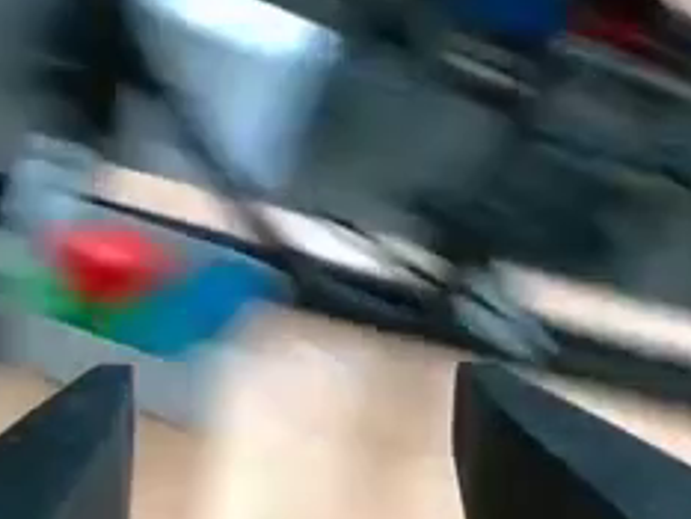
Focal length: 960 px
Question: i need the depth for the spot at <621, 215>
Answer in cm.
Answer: 279.5 centimeters

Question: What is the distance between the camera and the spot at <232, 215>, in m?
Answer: 0.967 meters

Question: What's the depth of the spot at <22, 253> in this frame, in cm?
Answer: 69.8 centimeters

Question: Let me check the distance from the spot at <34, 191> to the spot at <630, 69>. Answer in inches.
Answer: 132.4 inches

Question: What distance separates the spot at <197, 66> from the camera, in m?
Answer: 2.394 meters

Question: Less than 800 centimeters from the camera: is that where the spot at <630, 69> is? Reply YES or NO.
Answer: YES

